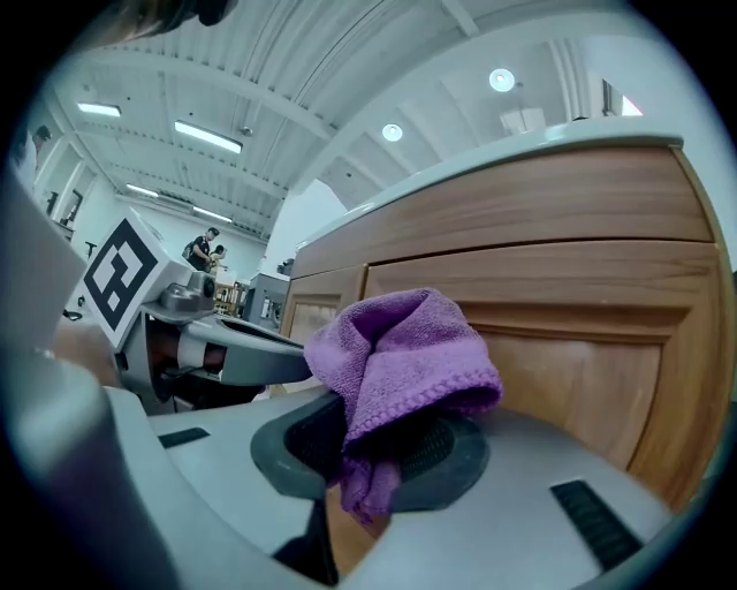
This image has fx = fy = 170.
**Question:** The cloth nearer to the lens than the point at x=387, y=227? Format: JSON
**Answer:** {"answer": true}

